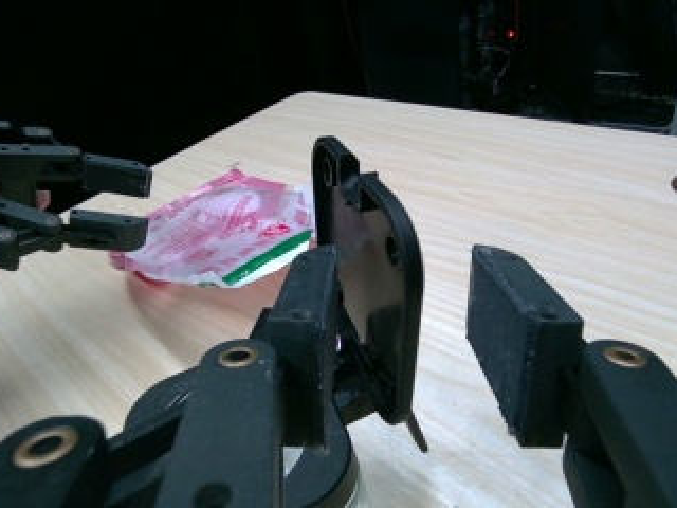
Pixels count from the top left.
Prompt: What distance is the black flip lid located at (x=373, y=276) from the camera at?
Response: 4.9 in.

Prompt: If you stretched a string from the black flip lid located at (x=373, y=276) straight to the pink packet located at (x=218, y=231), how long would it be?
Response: 10.2 in.

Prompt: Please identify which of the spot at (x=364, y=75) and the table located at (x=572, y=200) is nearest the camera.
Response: The table located at (x=572, y=200).

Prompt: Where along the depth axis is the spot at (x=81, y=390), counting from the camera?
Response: 12.0 in.

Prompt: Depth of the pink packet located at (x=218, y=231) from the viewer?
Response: 14.3 in.

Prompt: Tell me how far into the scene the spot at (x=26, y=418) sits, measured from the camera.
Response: 11.6 in.

